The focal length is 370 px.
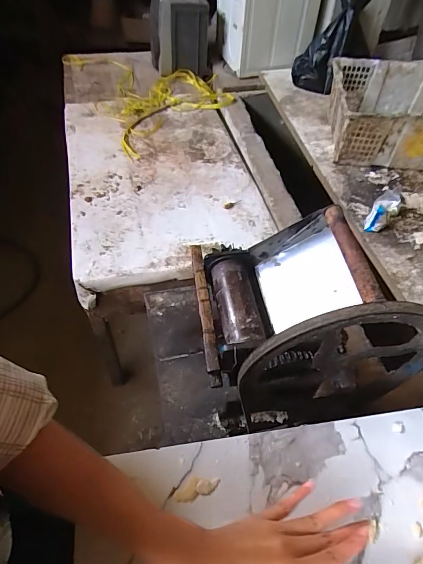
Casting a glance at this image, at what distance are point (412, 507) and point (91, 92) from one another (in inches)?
63.15

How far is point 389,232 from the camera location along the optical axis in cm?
95.8

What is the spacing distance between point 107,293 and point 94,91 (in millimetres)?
957

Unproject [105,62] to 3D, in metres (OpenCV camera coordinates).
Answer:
(-0.456, -0.926, 1.628)

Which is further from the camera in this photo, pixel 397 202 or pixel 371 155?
pixel 371 155

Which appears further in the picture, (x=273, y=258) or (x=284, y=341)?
(x=273, y=258)

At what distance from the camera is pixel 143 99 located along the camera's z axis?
4.722ft

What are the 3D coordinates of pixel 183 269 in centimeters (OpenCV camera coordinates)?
(-7.1, -2.7, 91.2)

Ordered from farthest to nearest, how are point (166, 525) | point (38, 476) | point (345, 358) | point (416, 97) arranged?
point (416, 97), point (345, 358), point (38, 476), point (166, 525)

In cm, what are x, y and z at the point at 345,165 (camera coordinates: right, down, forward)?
(40.3, -34.8, 114.6)

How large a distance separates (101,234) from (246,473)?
75.2cm

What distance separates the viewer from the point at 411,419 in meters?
0.428

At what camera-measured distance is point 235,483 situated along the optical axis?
37.5 centimetres

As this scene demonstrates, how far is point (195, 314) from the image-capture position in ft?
2.573

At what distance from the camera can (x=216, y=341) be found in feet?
1.595

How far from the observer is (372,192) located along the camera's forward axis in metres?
1.067

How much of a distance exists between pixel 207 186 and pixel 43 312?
2.974 ft

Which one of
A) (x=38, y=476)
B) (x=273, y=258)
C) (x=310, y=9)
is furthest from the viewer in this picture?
(x=310, y=9)

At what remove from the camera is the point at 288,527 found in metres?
0.310

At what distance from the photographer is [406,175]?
3.677 ft

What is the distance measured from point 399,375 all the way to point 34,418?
1.534 ft

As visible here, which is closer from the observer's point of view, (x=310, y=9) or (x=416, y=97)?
(x=416, y=97)

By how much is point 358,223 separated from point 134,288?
1.984ft
